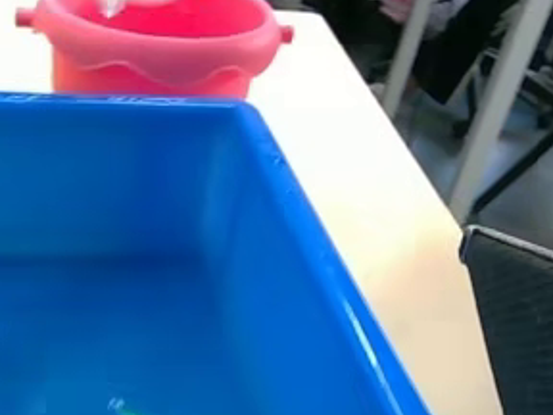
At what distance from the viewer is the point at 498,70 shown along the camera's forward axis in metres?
1.461

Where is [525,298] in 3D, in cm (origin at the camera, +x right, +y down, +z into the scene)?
(2.7, 1.0, 8.8)

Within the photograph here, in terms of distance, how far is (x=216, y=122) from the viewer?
0.302 meters

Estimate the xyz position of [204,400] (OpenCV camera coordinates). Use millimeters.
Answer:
(-25, 65, 251)

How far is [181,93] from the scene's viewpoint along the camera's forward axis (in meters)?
0.329

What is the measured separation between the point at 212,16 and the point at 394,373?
0.833ft

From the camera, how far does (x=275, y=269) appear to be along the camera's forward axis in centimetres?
24.8

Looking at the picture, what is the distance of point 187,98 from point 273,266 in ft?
0.291

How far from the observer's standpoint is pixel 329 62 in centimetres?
61.7

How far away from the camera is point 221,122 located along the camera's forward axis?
30.3cm

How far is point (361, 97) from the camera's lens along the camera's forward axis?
574 millimetres

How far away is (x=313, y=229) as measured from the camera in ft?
0.780

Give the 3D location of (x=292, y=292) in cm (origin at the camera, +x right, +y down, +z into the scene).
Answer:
(0.4, 2.6, 23.3)

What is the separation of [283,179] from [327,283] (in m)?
0.057

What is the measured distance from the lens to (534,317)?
3.36 inches

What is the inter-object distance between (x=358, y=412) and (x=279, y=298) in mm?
58
